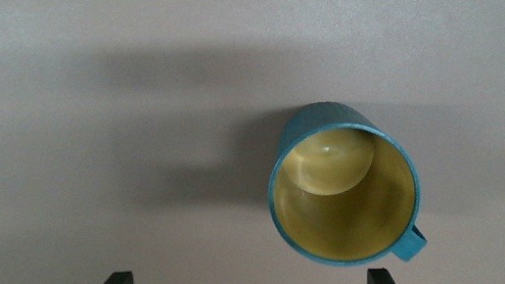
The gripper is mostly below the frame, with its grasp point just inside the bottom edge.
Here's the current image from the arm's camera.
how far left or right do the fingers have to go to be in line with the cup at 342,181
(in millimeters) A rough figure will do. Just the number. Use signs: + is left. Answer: -62
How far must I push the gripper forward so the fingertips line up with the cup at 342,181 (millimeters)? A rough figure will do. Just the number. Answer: 146
